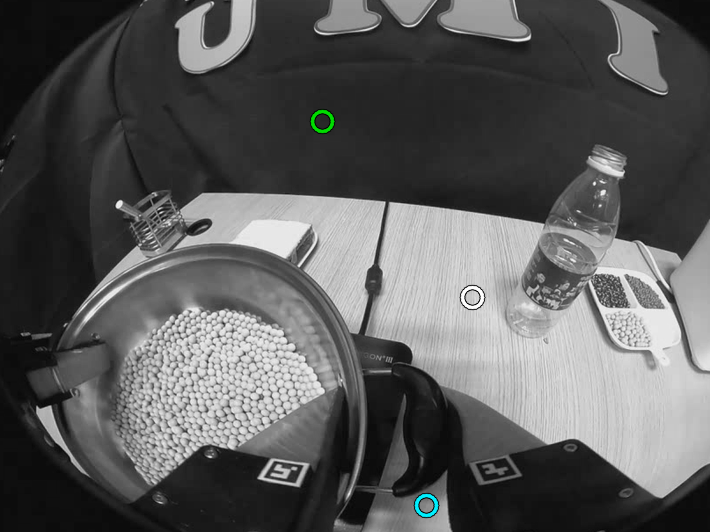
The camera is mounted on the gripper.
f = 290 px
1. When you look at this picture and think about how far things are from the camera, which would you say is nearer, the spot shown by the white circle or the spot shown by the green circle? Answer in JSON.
{"answer": "spot shown by the white circle"}
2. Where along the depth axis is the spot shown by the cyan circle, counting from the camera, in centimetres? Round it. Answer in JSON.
{"answer_cm": 15}
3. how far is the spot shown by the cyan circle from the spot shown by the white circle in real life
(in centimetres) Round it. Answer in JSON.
{"answer_cm": 28}
